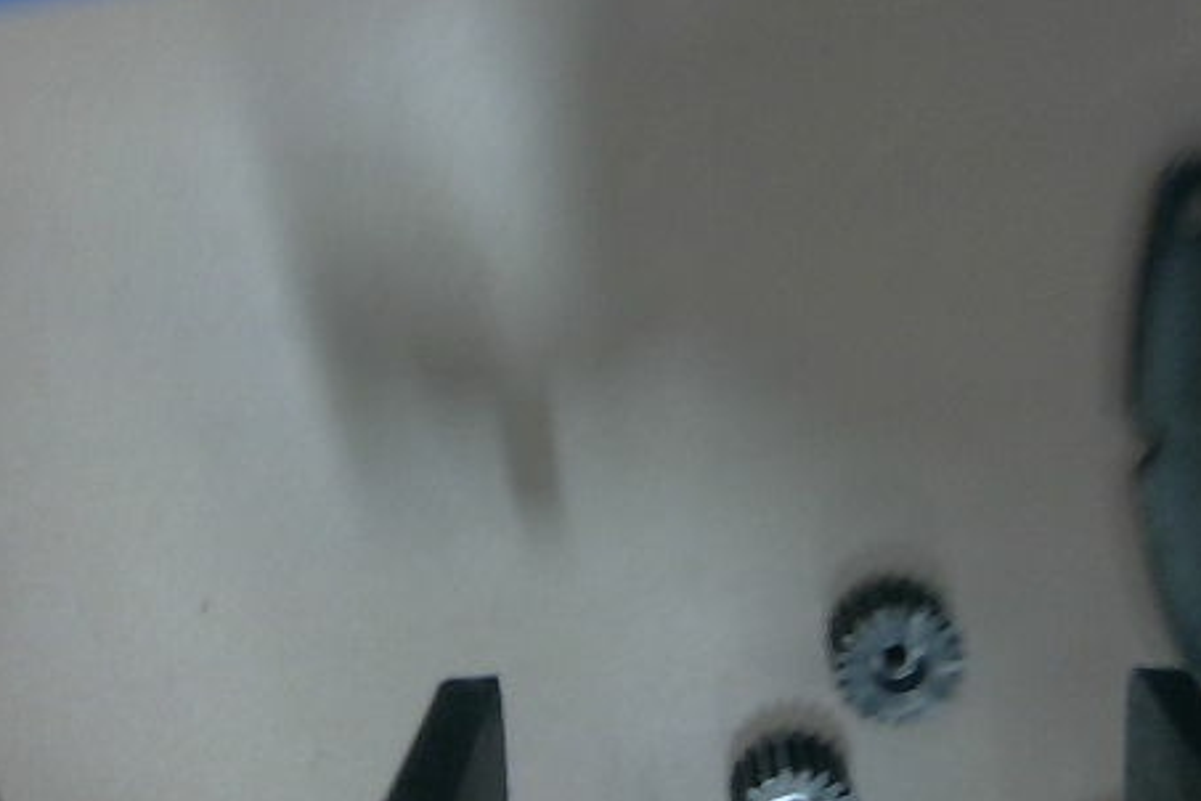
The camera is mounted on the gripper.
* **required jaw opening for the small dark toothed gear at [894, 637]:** 21 mm
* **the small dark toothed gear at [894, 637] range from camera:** 201 mm
